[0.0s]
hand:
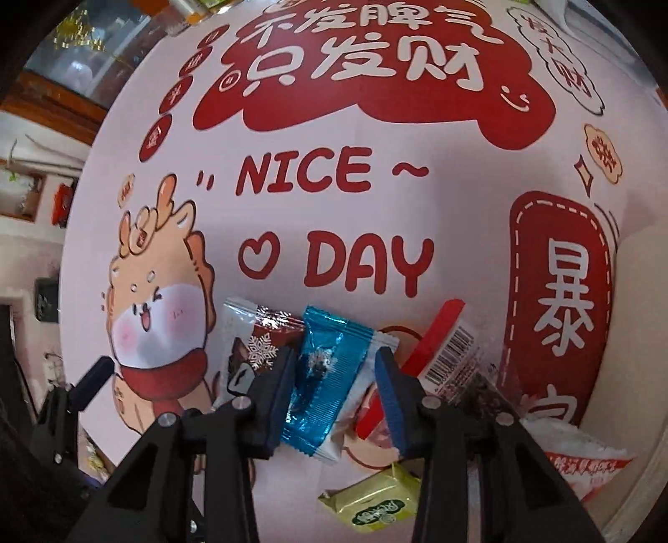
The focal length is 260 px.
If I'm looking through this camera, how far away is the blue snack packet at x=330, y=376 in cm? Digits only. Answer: 11.9
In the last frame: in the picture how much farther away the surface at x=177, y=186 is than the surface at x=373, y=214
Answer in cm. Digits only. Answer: 3.9
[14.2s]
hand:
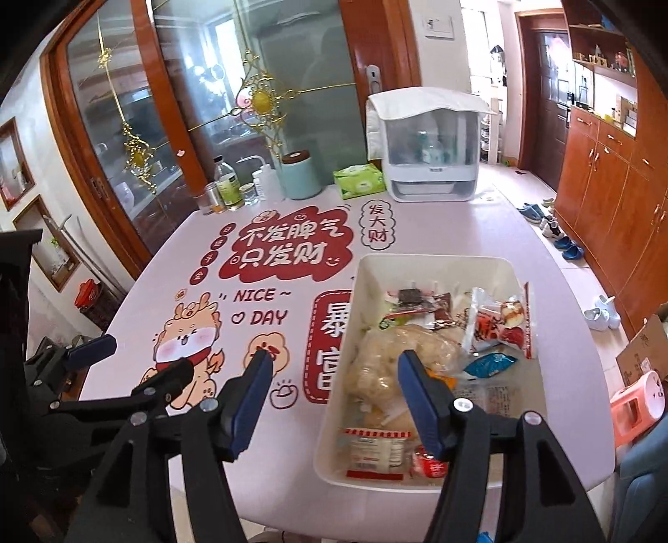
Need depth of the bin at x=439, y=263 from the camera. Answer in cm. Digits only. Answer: 36.3
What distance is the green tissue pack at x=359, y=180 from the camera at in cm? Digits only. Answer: 65.9
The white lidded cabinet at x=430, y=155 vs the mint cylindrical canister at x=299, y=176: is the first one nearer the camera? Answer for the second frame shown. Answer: yep
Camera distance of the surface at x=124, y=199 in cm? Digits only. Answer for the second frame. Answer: 114.6
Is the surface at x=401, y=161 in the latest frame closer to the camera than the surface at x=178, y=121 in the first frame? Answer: nope
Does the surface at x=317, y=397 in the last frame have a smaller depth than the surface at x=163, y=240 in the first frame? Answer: nope
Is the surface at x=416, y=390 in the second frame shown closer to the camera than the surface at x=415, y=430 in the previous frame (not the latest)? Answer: nope
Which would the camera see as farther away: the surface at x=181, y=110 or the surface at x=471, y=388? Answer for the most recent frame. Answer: surface at x=181, y=110
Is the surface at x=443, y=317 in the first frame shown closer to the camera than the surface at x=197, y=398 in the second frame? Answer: yep
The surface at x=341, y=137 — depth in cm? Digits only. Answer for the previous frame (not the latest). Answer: 14.1
